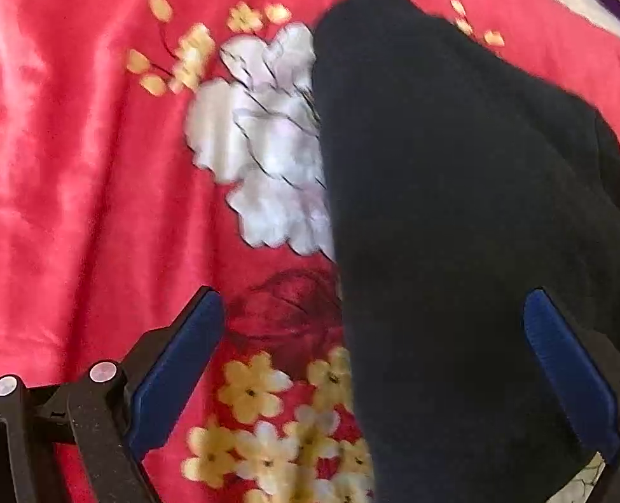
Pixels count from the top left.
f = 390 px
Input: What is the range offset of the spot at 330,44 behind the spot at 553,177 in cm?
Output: 4 centimetres
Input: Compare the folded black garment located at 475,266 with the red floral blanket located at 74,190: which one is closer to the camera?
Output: the folded black garment
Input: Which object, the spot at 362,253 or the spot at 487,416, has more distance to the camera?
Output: the spot at 362,253
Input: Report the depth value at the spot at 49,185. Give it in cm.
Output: 15 centimetres
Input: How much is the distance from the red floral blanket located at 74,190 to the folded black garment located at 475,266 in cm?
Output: 16 centimetres
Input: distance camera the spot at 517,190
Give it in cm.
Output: 13 centimetres
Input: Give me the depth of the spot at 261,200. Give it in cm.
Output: 18 centimetres
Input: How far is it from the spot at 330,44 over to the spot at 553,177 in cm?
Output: 12 centimetres
